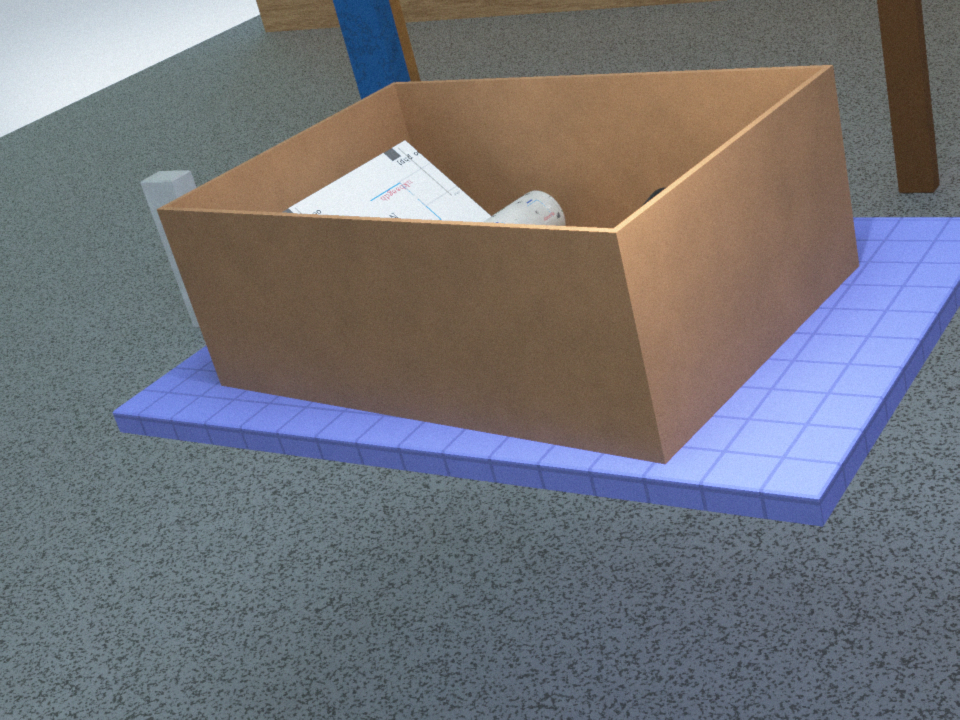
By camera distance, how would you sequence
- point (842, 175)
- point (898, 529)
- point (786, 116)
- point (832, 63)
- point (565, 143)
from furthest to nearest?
point (832, 63)
point (898, 529)
point (565, 143)
point (842, 175)
point (786, 116)

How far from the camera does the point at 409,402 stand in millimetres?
1355

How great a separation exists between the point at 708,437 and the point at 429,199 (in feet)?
1.780

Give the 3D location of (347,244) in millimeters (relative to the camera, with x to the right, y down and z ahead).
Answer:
(-127, -110, 1295)

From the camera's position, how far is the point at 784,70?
4.483ft

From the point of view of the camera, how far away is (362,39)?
13.628 ft

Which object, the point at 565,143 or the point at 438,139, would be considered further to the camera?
the point at 438,139

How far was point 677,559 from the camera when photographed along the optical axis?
2103mm

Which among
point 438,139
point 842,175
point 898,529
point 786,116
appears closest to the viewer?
point 786,116

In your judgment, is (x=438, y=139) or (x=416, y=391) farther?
(x=438, y=139)

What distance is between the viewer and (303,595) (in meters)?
2.266

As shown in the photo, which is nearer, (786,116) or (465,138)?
(786,116)

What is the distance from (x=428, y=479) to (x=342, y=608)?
37.8cm

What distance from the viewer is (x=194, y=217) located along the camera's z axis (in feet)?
4.685

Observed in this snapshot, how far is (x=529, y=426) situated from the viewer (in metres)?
1.261

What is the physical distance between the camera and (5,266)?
440.3cm

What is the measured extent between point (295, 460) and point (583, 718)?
1048mm

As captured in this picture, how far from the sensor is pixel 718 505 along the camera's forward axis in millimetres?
1137

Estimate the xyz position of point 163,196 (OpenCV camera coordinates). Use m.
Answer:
(-0.771, -0.398, 3.300)

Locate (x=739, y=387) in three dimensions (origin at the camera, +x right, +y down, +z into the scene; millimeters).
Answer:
(241, 26, 1261)

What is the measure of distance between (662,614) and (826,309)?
764mm

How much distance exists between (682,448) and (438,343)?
254 millimetres

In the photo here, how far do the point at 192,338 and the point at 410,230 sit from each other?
2302mm
